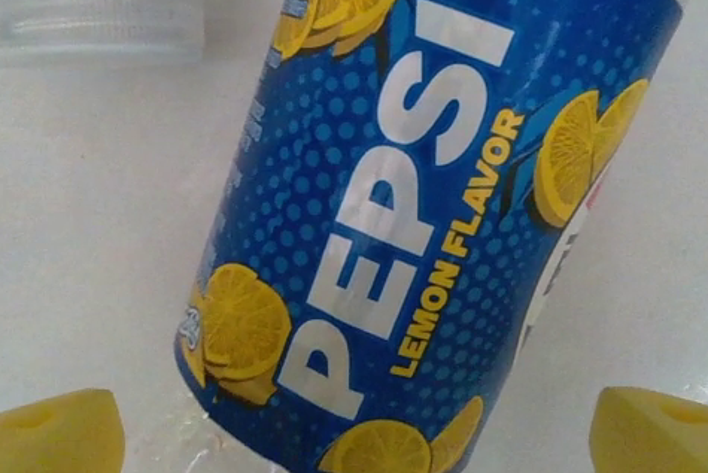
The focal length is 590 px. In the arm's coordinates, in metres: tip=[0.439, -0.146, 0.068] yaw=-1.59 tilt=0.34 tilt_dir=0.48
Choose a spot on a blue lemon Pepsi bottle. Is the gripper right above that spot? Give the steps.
Blue lemon Pepsi bottle: pixel (480, 15)
Where the gripper would land: (356, 419)
Gap right in the picture ~ 0.017 m
Gap up in the picture ~ 0.059 m
Picture right, in the arm's axes = (cos(yaw), sin(yaw)) = (cos(-1.59), sin(-1.59)) = (-0.019, -1.000)
Picture up, in the arm's axes = (-sin(yaw), cos(yaw)) = (1.000, -0.019)
Move = gap right * picture right + gap up * picture up = 0.017 * (-0.019, -1.000) + 0.059 * (1.000, -0.019) = (0.059, -0.018) m
Goal = tip + move = (0.439, -0.146) + (0.059, -0.018) = (0.498, -0.164) m
Length of the move = sqrt(0.059**2 + (-0.018)**2) = 0.062 m
Lined up (within 0.02 m)? 0.062 >= 0.02, so no
